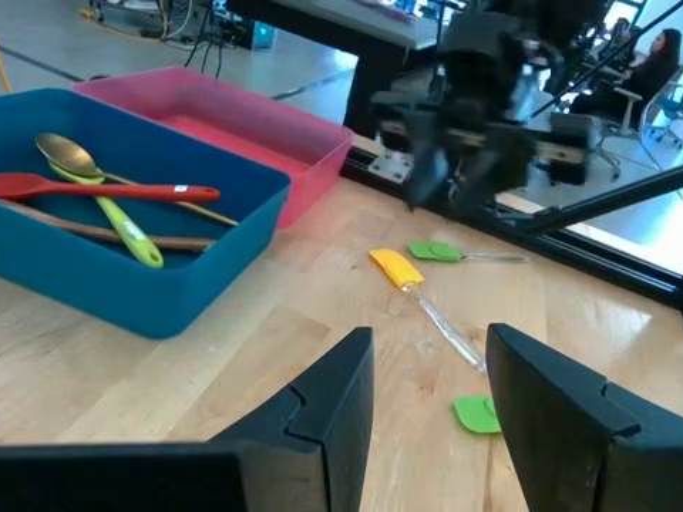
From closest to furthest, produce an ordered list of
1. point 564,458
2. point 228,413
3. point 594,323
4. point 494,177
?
point 564,458 < point 228,413 < point 494,177 < point 594,323

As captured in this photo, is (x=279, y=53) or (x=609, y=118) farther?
(x=279, y=53)

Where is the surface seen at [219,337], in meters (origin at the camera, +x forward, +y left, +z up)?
(0.337, 0.086, -0.058)

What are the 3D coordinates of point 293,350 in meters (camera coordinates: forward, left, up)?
(0.342, 0.034, -0.069)

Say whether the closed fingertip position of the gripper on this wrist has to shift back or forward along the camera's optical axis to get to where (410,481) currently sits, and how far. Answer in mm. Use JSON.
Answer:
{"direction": "forward", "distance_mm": 165}

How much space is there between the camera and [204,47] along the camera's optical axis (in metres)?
3.81

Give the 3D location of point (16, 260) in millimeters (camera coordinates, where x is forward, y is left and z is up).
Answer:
(317, 210, -3)

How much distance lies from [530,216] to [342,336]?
0.33 metres

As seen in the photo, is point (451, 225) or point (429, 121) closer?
point (429, 121)

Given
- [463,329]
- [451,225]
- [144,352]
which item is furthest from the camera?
[451,225]

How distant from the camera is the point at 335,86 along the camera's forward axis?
3807 millimetres

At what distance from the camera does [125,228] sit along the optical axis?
373 millimetres

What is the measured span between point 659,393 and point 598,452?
0.44 meters

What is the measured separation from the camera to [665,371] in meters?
0.42

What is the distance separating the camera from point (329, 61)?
14.560ft

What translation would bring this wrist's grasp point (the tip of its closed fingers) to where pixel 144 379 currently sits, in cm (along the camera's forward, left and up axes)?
(18.8, 14.1, -5.6)

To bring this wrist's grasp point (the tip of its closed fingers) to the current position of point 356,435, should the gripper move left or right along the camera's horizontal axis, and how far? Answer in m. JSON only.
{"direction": "left", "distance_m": 0.018}

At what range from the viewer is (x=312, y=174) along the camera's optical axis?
1.488ft

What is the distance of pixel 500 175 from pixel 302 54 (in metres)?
4.47

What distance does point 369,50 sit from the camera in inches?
34.44

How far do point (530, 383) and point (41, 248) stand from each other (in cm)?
31.0

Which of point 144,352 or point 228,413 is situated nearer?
point 228,413

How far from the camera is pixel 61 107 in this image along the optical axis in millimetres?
460

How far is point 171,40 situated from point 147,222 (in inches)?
162.09

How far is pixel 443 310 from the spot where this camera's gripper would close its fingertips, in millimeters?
325

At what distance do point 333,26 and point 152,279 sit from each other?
2.455 ft

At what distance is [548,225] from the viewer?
54.8cm
